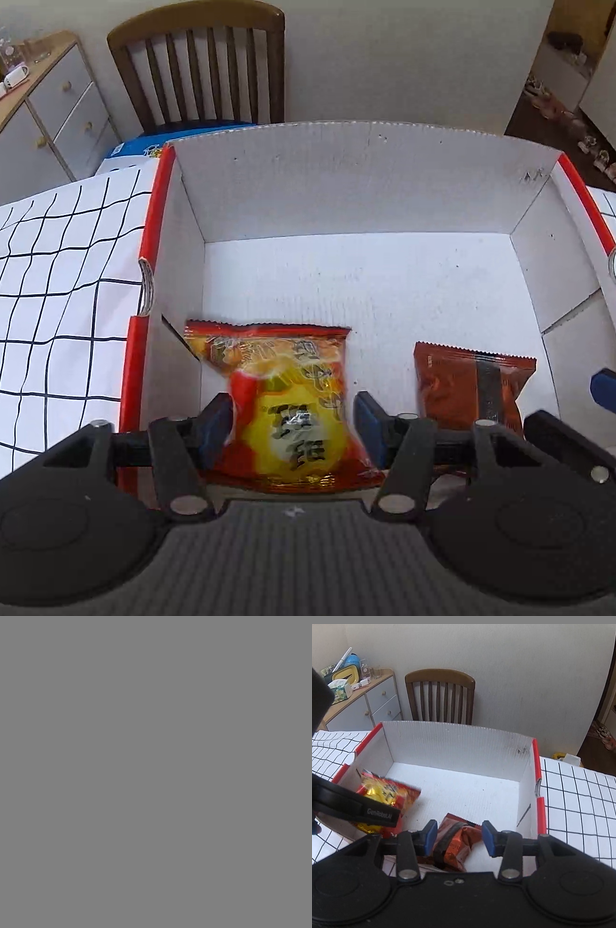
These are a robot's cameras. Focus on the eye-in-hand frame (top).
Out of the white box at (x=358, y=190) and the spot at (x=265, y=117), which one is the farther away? The spot at (x=265, y=117), by depth.
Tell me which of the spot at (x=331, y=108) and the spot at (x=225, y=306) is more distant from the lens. Farther: the spot at (x=331, y=108)
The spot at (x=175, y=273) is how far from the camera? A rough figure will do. It's about 19 centimeters away.
